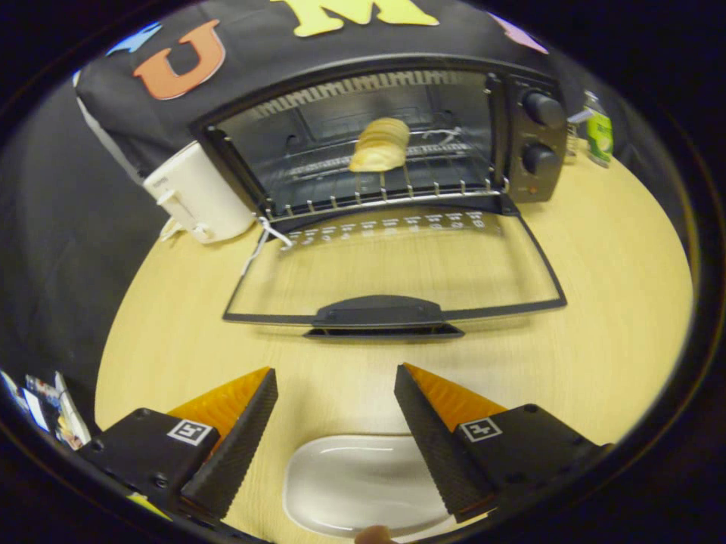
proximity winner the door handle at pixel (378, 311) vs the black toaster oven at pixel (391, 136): door handle
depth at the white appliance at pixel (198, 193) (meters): 0.233
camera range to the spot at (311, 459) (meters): 0.127
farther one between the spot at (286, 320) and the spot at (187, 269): spot at (187, 269)
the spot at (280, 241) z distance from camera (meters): 0.282
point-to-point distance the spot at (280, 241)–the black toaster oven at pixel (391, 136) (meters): 0.183
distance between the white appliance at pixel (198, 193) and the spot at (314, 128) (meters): 0.210
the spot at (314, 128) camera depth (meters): 0.318
